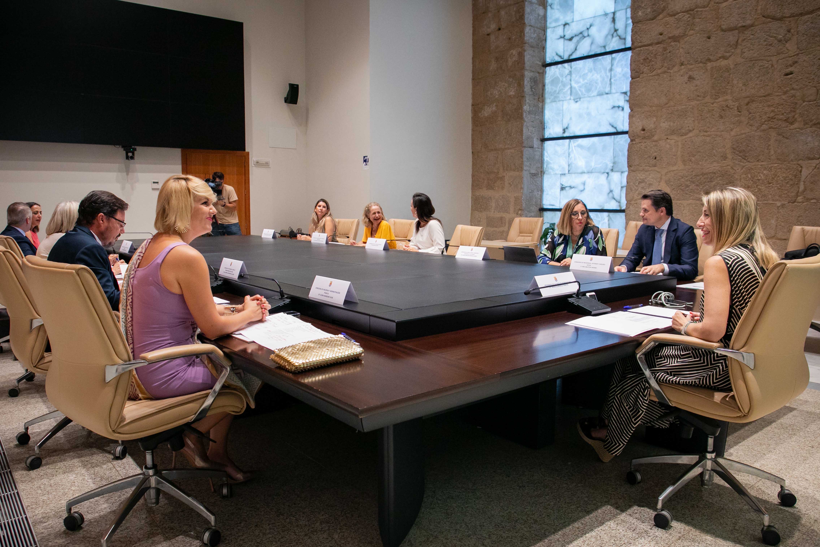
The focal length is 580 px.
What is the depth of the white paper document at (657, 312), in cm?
248.2
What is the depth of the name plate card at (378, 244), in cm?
495.7
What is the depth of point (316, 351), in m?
1.72
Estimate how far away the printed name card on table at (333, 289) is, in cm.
227.0
